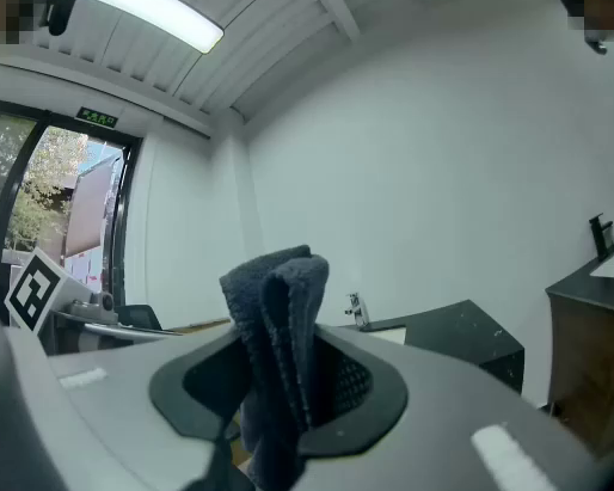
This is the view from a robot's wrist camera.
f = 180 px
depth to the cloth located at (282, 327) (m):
0.072
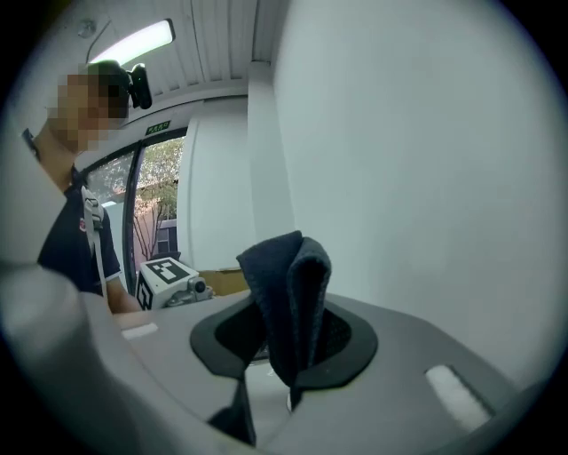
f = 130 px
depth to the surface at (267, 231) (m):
0.617
